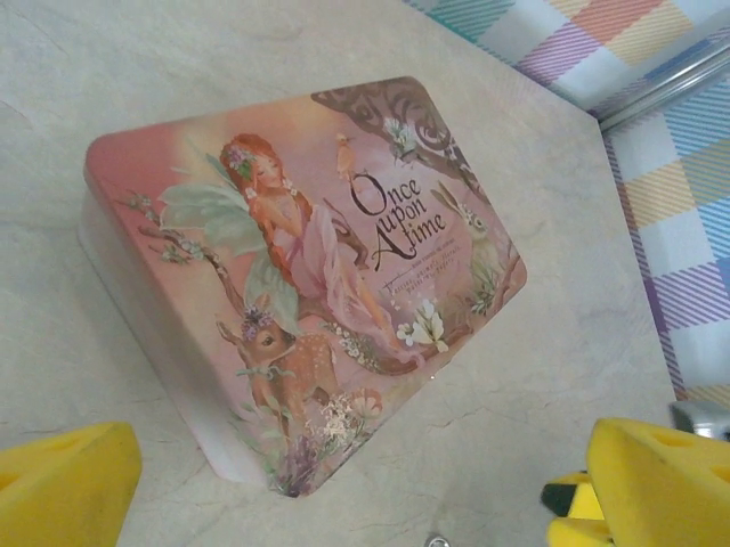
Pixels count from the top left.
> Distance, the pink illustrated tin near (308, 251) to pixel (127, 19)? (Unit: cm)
Close to 22.6 centimetres.
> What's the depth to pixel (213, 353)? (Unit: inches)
Approximately 7.3 inches.
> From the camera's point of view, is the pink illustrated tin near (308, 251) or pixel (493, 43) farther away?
Pixel (493, 43) sits farther back.
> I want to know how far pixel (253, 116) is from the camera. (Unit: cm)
23.6 centimetres.
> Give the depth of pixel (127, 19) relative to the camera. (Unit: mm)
That's 306 millimetres.
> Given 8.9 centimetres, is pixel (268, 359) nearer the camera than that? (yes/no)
No
